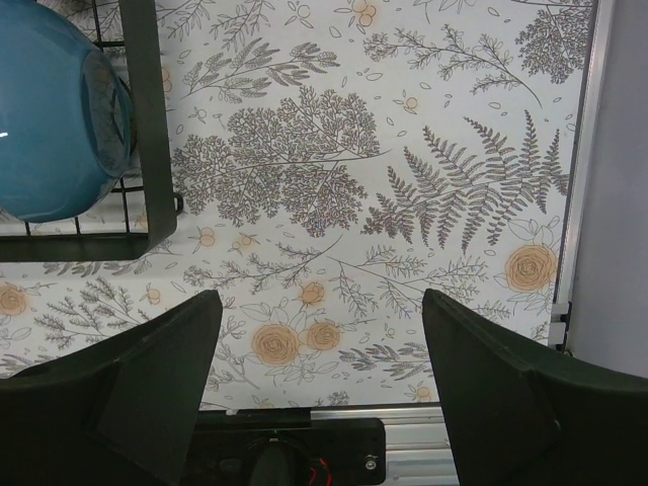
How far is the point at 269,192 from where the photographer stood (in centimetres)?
29.7

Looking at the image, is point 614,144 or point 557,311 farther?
point 557,311

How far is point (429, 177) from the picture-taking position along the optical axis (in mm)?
294

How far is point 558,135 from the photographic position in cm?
28.5

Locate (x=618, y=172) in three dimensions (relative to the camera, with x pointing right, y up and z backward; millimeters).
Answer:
(215, 55, -288)

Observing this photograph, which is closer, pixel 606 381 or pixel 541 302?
pixel 606 381

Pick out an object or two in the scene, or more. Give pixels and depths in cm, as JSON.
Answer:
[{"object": "blue bowl", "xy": [56, 112], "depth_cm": 18.5}, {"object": "rack", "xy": [153, 133], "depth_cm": 23.9}]

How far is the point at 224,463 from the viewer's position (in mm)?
367

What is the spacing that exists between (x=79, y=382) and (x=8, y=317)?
346 mm

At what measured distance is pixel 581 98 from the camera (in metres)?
0.277

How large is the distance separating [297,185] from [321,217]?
0.098 feet

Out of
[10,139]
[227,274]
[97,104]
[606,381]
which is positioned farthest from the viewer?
[227,274]

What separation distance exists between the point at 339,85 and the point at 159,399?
0.785 ft

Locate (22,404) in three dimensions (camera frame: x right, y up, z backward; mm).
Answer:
(-40, -21, -52)

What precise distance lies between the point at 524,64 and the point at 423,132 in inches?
3.18

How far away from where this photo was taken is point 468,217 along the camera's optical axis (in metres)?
0.302

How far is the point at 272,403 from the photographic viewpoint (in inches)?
13.86

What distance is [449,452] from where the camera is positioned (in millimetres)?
370
